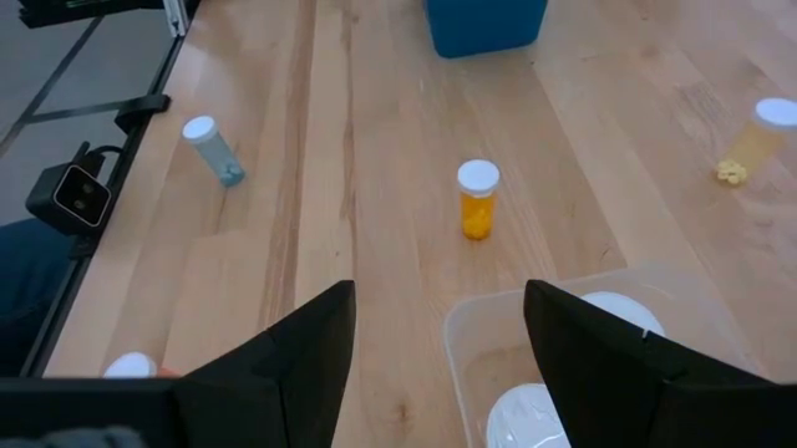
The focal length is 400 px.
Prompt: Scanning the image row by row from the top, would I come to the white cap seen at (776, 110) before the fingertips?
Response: yes

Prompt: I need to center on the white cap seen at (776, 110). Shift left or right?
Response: right

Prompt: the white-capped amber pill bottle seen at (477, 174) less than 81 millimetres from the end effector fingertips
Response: no

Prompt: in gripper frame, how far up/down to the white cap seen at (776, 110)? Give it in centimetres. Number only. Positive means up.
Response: 3.6

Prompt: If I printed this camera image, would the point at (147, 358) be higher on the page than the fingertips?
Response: no

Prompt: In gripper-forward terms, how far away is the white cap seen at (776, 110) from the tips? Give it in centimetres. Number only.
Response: 16.6

